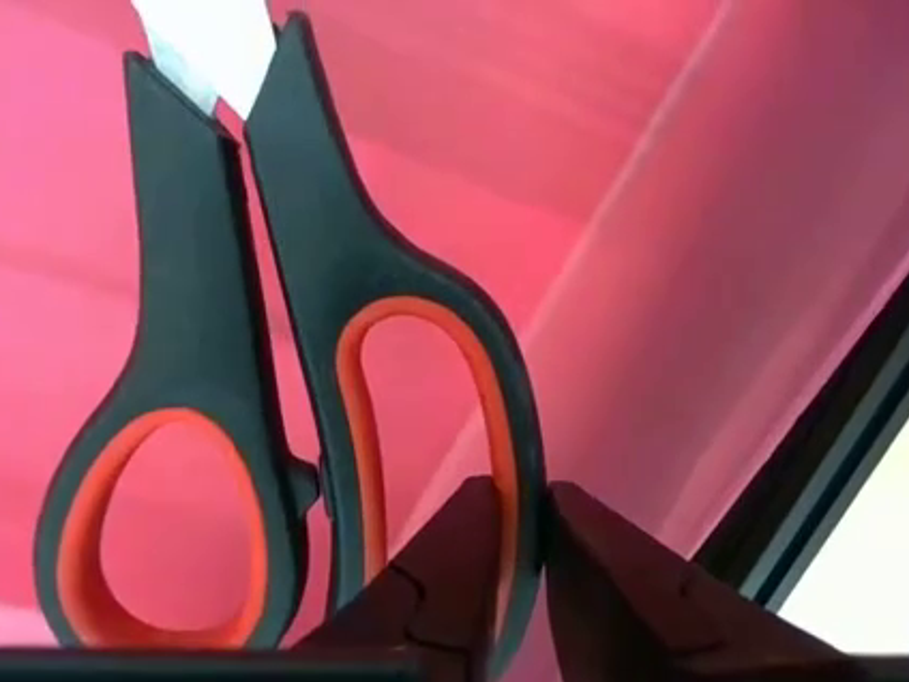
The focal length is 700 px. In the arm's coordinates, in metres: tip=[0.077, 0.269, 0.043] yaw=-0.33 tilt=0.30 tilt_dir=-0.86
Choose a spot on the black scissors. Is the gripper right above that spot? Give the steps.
Black scissors: at (359, 277)
Where the gripper would land: (436, 347)
Offset right in the picture ≈ -0.023 m
Offset up in the picture ≈ 0.039 m
Picture right, in the arm's axes = (cos(yaw), sin(yaw)) = (cos(-0.33), sin(-0.33)) = (0.946, -0.324)
Picture up, in the arm's axes = (-sin(yaw), cos(yaw)) = (0.324, 0.946)
Move = offset right × picture right + offset up × picture up = -0.023 × (0.946, -0.324) + 0.039 × (0.324, 0.946) = (-0.009, 0.044) m
Goal = tip + move = (0.077, 0.269) + (-0.009, 0.044) = (0.068, 0.313) m
Distance to move = √((-0.009)² + 0.044²) = 0.045 m
Lined up (within 0.02 m)? 0.045 ≥ 0.02, so no
